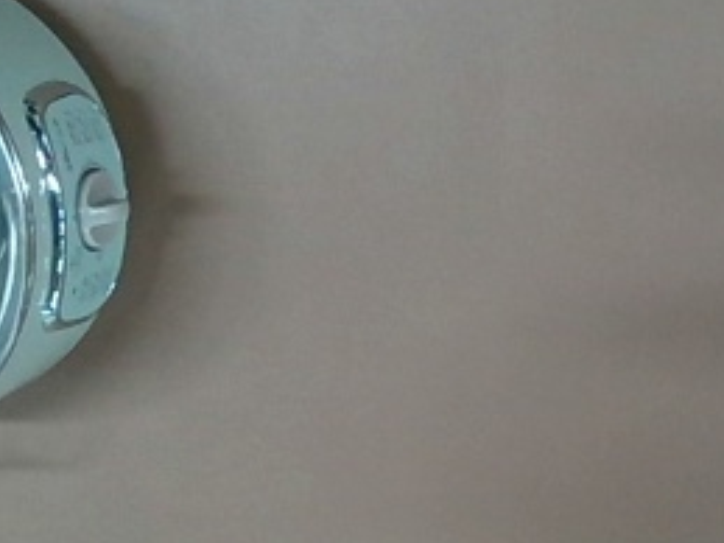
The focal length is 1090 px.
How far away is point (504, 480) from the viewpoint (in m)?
0.651

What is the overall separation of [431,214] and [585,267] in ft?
0.307

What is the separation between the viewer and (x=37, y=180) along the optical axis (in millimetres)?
519

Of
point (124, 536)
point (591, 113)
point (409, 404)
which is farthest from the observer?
point (124, 536)

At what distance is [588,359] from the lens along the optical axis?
2.058 ft

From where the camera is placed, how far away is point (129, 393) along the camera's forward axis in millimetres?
674

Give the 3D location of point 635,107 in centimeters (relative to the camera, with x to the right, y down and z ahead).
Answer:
(15.4, -9.1, 59.3)

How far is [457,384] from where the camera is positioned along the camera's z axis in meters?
0.642

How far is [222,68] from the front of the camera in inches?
24.54

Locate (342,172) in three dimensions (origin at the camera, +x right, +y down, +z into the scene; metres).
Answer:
(-0.009, -0.056, 0.626)

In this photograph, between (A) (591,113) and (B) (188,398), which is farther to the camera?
(B) (188,398)

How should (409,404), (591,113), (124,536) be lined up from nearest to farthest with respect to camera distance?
(591,113), (409,404), (124,536)

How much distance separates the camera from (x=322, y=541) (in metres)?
0.676

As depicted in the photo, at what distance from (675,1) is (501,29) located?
3.78 inches

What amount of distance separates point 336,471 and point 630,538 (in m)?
0.184

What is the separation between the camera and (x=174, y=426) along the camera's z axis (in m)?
0.674

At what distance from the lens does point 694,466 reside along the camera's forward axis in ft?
2.072

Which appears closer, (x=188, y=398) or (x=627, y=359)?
(x=627, y=359)

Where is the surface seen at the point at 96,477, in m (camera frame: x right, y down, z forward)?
(-0.161, 0.127, 0.689)

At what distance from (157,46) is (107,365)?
0.628ft

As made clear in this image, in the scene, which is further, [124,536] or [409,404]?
[124,536]

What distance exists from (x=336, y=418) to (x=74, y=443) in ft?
0.535

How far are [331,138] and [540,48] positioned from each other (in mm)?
128
